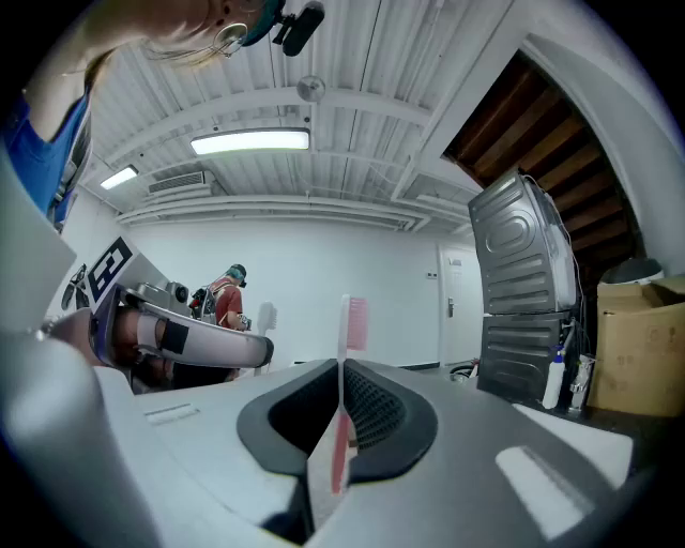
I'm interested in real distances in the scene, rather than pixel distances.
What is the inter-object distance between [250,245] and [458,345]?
374.2cm

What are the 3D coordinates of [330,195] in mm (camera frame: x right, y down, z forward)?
(-186, -1271, 2289)

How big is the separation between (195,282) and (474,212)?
358.1 centimetres

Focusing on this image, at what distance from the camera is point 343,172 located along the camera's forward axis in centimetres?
185.7

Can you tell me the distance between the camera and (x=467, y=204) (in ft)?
6.016

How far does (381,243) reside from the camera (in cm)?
247.7

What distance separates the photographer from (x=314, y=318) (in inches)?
86.00

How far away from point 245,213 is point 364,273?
2.130 meters

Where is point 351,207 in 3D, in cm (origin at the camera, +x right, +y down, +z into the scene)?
(12.2, -95.8, 204.5)

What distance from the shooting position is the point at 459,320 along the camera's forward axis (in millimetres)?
2339

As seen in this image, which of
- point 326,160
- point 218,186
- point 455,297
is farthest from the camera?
point 455,297

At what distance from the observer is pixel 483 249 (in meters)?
0.876

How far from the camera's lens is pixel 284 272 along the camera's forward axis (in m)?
2.269

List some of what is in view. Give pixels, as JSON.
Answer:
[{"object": "person", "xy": [227, 301]}, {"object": "pink toothbrush", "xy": [351, 326]}]

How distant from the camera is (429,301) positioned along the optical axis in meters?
2.368

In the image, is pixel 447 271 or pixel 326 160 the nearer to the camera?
pixel 326 160

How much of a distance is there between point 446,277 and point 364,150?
2.285m

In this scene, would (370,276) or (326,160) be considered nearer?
(326,160)
